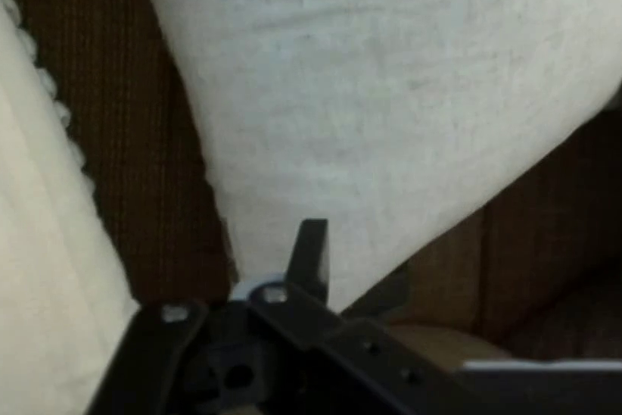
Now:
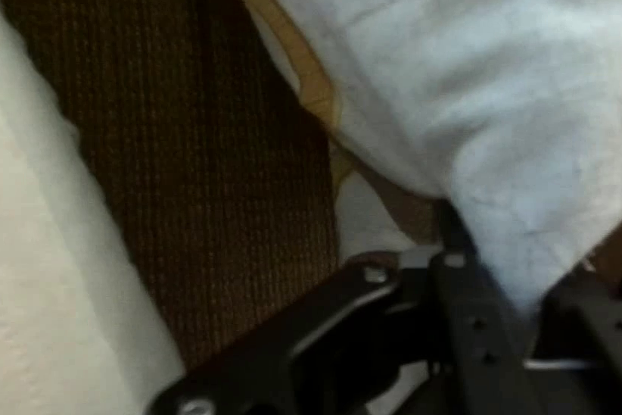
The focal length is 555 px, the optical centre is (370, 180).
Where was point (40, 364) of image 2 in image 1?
[35, 281]
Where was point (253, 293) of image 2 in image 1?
[190, 234]
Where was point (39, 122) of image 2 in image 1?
[44, 130]
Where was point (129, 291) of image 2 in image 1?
[92, 237]
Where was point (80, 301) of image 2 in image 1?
[61, 245]
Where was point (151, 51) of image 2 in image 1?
[131, 46]
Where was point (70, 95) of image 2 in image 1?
[66, 76]
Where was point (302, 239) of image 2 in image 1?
hidden
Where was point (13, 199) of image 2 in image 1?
[26, 185]
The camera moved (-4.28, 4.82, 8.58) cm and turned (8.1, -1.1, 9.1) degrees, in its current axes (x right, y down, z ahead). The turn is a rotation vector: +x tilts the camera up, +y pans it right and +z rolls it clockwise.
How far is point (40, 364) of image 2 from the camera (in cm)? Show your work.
In image 1: (35, 281)
Lens distortion: small
With the camera's turn undone = (35, 281) rotated by (-8.1, 1.1, -9.1) degrees = (62, 416)
Shift in y = 416 - 364 = 52 px
Pixels from centre = 416 - 180 = 236 px
Depth = (focal length * move down - pixels from centre * move ahead) / shift = (555 * 4.82 - 236 * 8.58) / 52 = (2675.1 - 2024.88) / 52 = 650.22 / 52 = 12.5 cm
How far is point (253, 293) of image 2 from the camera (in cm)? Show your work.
In image 1: (190, 234)
Lens distortion: small
With the camera's turn undone = (190, 234) rotated by (-8.1, 1.1, -9.1) degrees = (214, 342)
Shift in y = 342 - 293 = 49 px
Pixels from centre = 342 - 180 = 162 px
Depth = (focal length * move down - pixels from centre * move ahead) / shift = (555 * 4.82 - 162 * 8.58) / 49 = (2675.1 - 1389.96) / 49 = 1285.14 / 49 = 26.2 cm
